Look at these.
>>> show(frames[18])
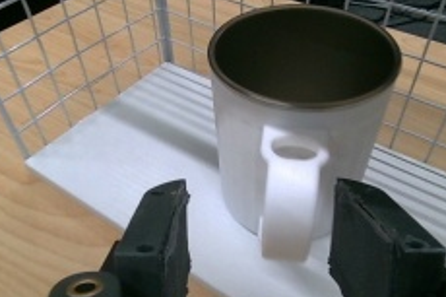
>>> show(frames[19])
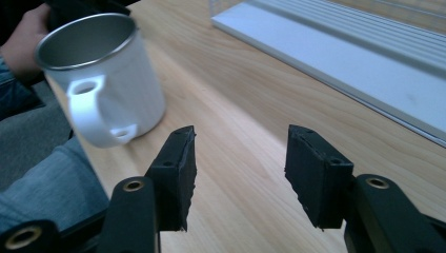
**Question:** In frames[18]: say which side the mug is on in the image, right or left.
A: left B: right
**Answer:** B: right

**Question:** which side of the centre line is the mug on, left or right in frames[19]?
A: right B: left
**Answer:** B: left

